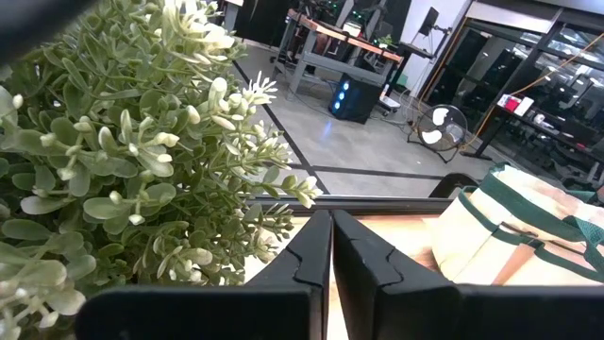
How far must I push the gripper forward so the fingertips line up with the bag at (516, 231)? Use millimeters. 178 mm.
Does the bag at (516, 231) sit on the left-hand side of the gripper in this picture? No.
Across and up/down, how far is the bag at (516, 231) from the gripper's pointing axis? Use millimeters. Right by 210 mm, then down by 109 mm.
